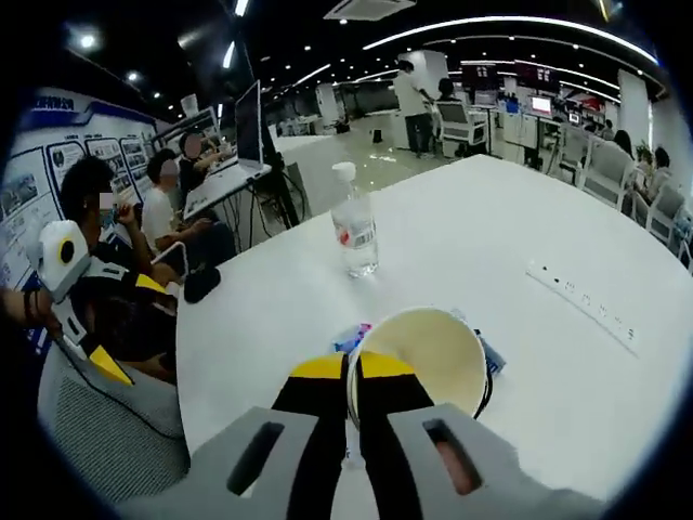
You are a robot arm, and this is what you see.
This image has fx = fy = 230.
- At what distance from the camera does the white tabletop at [455, 249] appear? Answer in a sentence.
- That's 38.1 centimeters.
- From where this photo was taken, how far away is the surface at [417, 143]? Tell me briefly.
- Around 326.3 centimeters.
- So how far is the white tabletop at [455, 249] from the surface at [309, 122]? Tell me briefly.
- Straight line: 591.2 centimeters.
